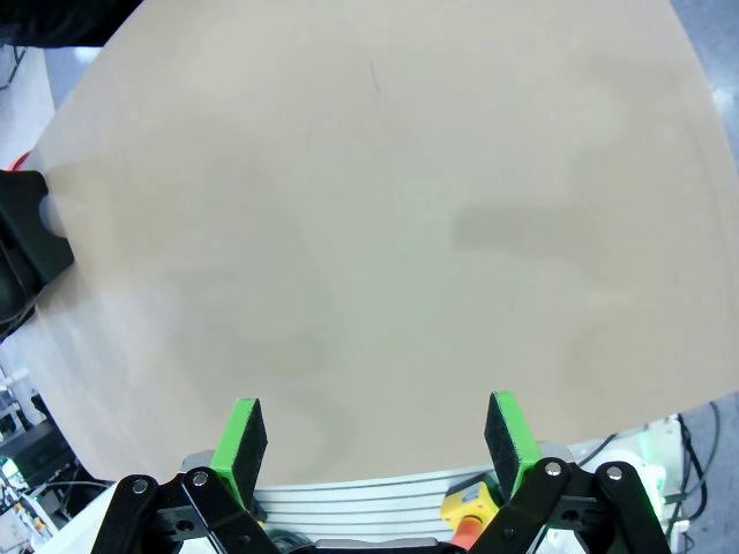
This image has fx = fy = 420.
point (289,80) z-depth	32 centimeters.
point (60,60) z-depth	154 centimeters.
lens-to-point (416,38) distance	28 centimeters.
camera depth of point (288,525)	74 centimeters.
distance from point (416,38) to point (288,525)	84 centimeters.
depth of point (192,164)	38 centimeters.
point (412,344) distance from lens	36 centimeters.
point (431,389) ↔ point (289,80) distance	30 centimeters.
